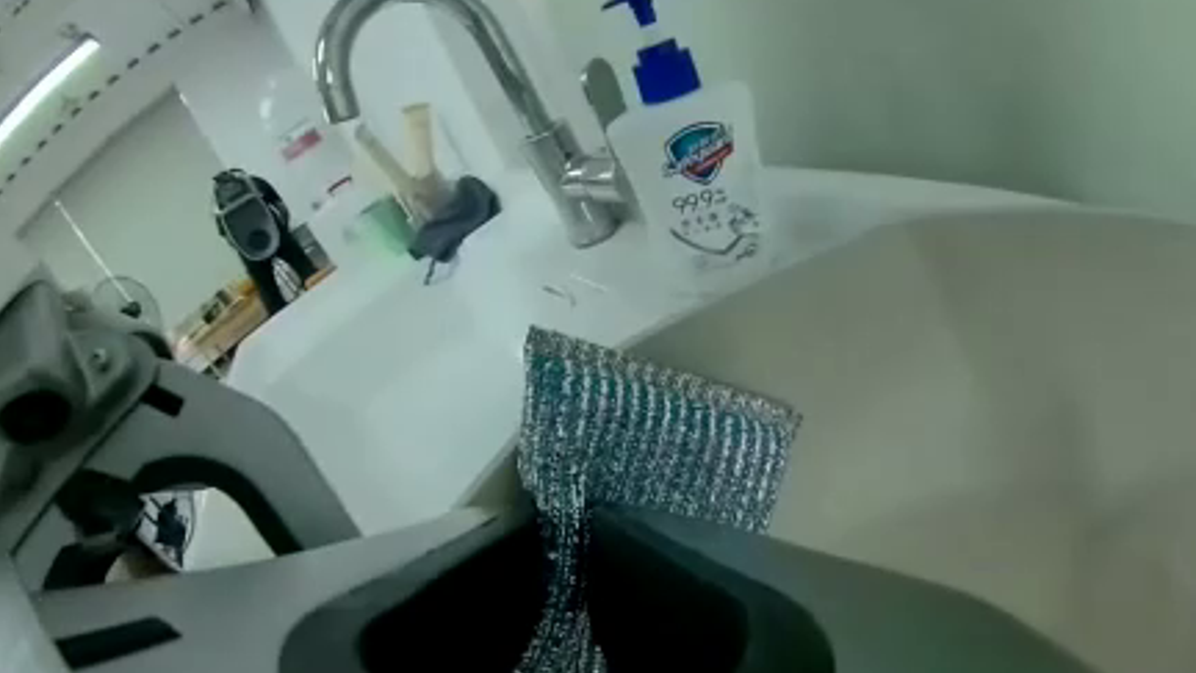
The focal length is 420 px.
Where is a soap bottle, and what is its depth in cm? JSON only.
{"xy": [690, 159], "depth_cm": 19.6}
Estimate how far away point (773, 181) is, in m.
0.244
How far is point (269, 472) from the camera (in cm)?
10.1
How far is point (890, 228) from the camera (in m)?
0.115
